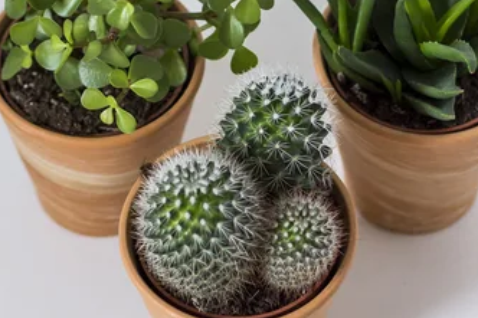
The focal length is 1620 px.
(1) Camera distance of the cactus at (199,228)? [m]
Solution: roughly 0.707 m
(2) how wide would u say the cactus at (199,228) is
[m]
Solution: roughly 0.058 m
